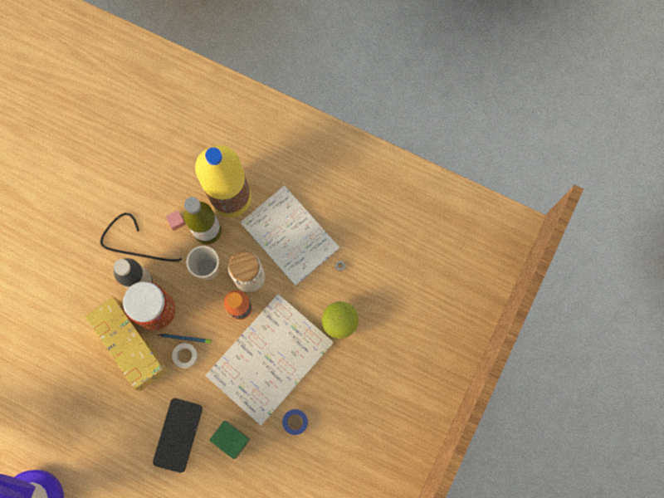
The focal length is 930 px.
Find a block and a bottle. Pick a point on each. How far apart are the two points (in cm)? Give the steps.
Block: pixel (229, 439), depth ≈ 184.9 cm
Bottle: pixel (237, 305), depth ≈ 184.8 cm
Difference across the image ≈ 26.8 cm
Depth difference = 184.9 − 184.8 = 0.1 cm
Straight-line distance = √(difference across the image² + depth difference²) = √(26.8² + 0.1²) = 26.8 cm
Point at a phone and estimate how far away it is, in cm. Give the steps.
Location: (178, 435)
Opposite edges: (167, 469), (187, 402)
Size in the image = √((187 − 167)² + (469 − 402)²) = 70 px
Physical size ≈ 13.9 cm
Depth = focal length × physical size ÷ size in the image = 930 × 13.9 ÷ 70 = 184.7 cm
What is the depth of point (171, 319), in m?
1.937
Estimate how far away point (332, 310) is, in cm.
189.8
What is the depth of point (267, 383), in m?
1.922
